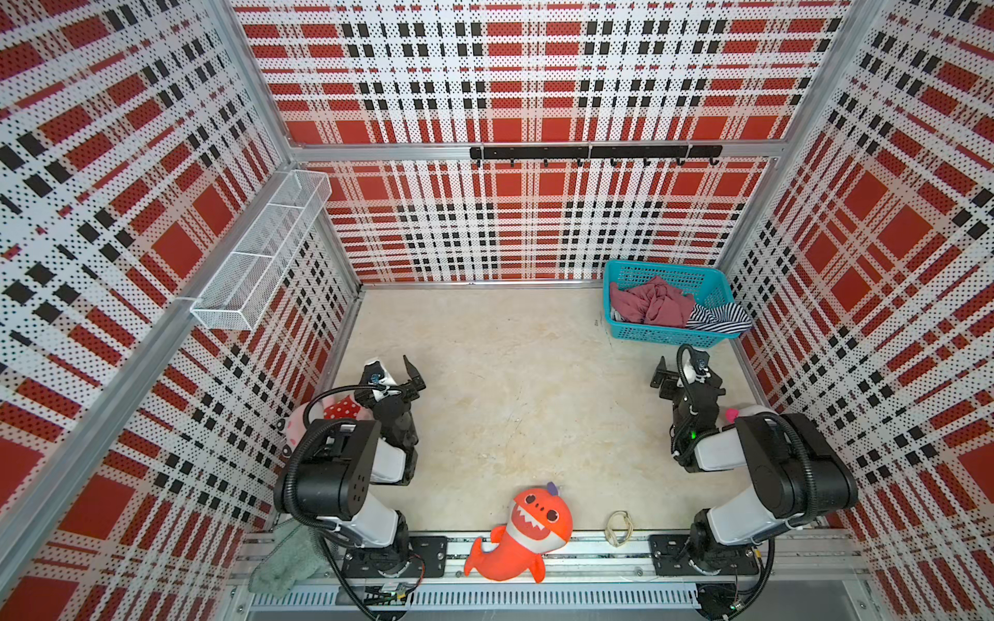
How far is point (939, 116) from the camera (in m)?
0.601
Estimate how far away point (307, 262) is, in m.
1.025
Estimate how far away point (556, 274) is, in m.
1.281
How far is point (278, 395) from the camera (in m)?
0.890
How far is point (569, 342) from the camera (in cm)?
111.3
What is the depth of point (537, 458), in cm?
88.7
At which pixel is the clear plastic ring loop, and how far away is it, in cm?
(620, 512), 79.7 cm
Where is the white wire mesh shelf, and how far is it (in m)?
(236, 298), 0.698 m
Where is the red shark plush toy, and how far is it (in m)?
(543, 511), 0.722 m
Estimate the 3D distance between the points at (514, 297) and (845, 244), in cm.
80.9
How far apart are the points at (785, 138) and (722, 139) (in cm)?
14.1
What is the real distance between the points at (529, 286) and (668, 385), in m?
0.597
